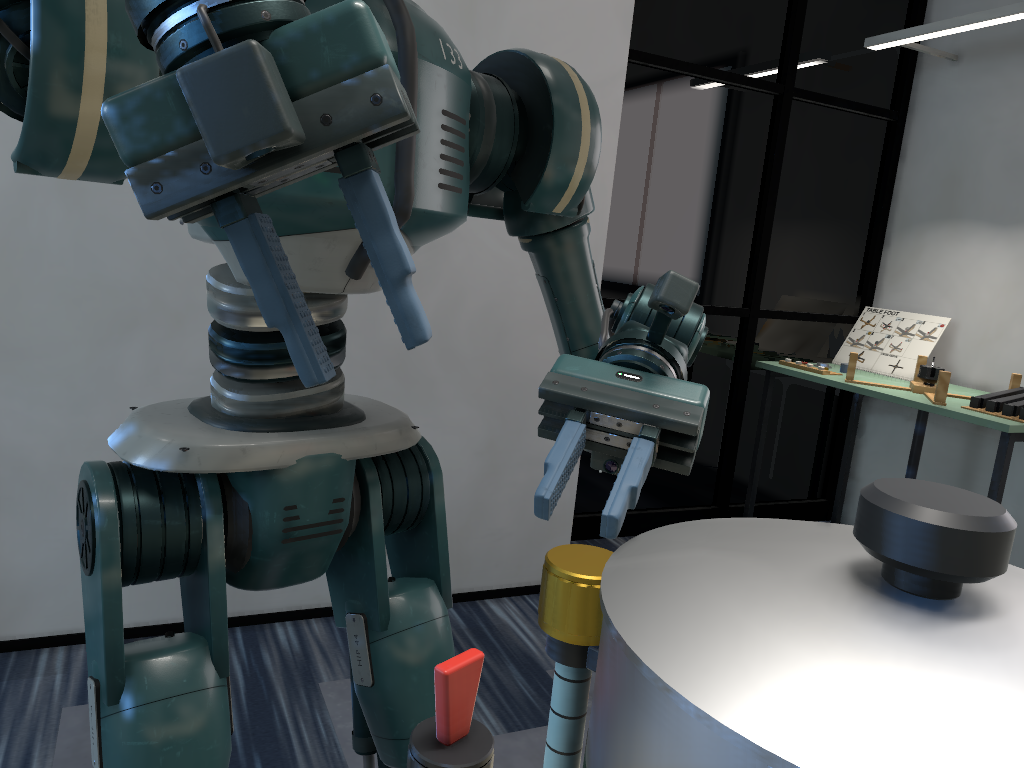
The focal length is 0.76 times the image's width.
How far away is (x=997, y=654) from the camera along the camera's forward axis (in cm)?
18.4

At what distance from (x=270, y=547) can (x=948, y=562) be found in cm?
65.2

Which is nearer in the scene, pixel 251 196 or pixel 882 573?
pixel 882 573

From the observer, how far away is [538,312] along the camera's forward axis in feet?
7.952

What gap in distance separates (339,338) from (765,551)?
23.12 inches

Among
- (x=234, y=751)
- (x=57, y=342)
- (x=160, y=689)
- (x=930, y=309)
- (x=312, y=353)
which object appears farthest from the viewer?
(x=930, y=309)

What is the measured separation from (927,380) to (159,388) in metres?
2.529

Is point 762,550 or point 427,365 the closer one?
point 762,550

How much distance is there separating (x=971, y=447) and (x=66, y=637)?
3.210 metres

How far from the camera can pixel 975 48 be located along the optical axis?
3136mm

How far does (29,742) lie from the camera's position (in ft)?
5.469

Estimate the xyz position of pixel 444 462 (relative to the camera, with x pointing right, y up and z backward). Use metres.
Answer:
(-0.206, -0.240, -2.394)

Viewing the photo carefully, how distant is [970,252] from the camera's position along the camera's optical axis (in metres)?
3.142

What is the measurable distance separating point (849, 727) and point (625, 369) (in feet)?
1.323

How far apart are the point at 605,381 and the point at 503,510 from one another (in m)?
2.014

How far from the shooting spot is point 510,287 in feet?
7.768

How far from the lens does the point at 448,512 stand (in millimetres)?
2434

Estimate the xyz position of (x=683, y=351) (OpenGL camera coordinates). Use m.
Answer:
(0.128, 0.024, -0.584)

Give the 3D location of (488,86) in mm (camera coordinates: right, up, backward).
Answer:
(-22, 277, -730)

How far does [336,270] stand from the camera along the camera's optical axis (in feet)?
2.200

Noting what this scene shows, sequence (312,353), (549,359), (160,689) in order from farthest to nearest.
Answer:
(549,359)
(160,689)
(312,353)

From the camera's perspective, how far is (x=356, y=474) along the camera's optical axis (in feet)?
2.747
